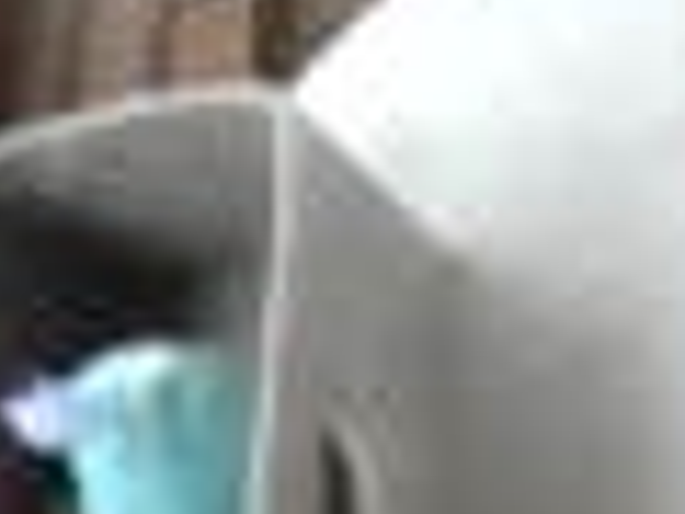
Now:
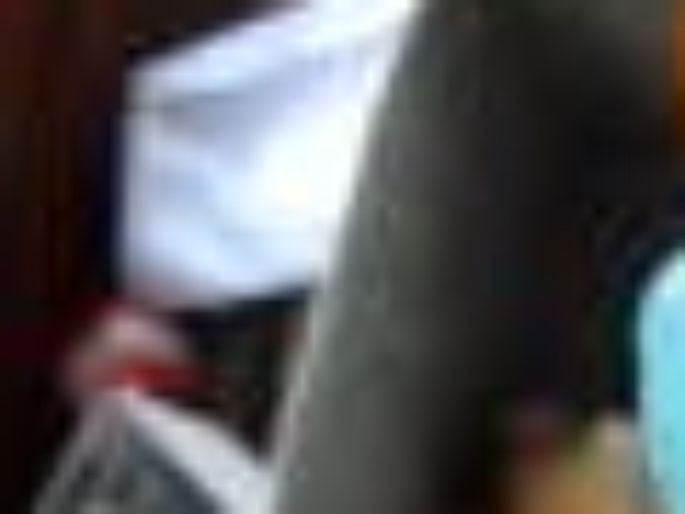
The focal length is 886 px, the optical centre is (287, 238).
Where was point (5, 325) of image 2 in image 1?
out of view
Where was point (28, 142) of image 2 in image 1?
out of view
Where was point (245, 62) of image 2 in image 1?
out of view
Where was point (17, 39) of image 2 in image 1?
out of view
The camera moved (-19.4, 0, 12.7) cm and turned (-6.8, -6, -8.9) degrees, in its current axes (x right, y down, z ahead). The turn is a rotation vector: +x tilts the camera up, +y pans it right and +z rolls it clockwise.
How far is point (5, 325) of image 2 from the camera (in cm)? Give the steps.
In image 1: out of view, so can't triangulate
Depth by eye ~ 100.0 cm
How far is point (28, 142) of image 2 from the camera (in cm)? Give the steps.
In image 1: out of view, so can't triangulate
Depth by eye ~ 104.3 cm
